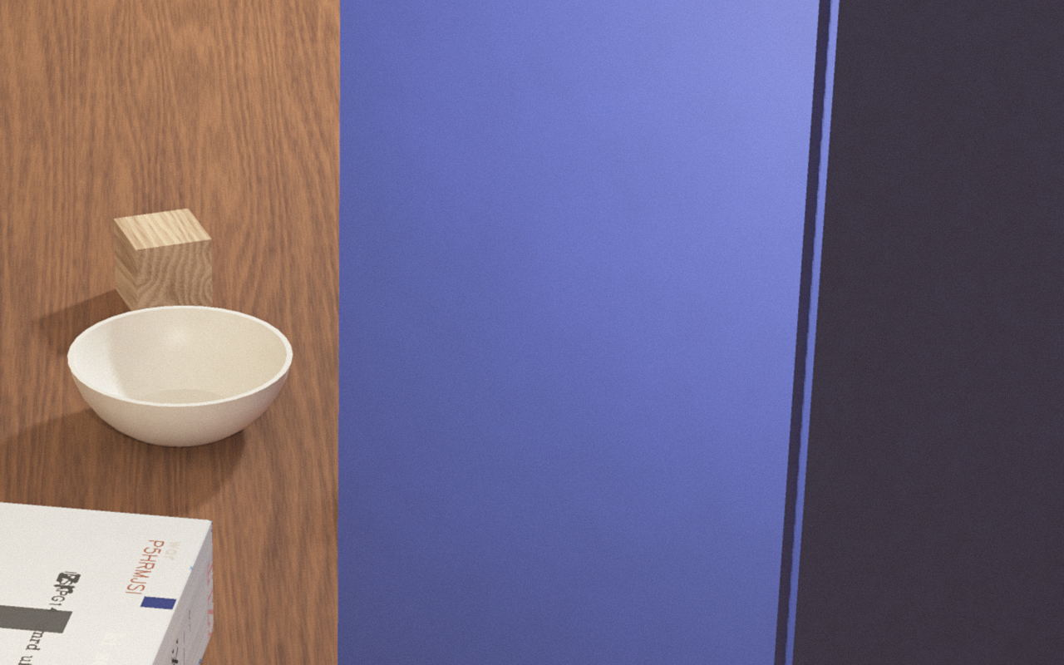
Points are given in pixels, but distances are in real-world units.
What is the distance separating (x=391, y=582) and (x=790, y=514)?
0.726 ft

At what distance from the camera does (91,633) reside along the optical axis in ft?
5.29

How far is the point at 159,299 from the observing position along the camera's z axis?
2.04 meters

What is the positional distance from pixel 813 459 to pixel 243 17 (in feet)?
3.80

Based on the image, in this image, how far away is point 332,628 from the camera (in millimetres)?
1742

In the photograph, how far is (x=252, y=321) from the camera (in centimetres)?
195.1

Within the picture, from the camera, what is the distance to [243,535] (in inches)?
71.69

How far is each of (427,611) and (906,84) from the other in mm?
334

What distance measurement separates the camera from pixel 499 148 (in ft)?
4.64

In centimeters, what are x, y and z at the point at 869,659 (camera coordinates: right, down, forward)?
(14.2, 13.7, 148.6)

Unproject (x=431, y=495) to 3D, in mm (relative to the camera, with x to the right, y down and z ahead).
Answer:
(-43, 70, 1507)

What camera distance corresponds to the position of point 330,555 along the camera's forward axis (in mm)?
1805

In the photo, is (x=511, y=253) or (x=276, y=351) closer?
(x=511, y=253)

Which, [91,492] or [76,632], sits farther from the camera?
[91,492]

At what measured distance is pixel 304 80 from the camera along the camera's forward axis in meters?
2.37

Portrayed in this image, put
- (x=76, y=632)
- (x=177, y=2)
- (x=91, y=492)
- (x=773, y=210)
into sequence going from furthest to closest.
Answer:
(x=177, y=2), (x=91, y=492), (x=76, y=632), (x=773, y=210)

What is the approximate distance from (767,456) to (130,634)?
0.37m
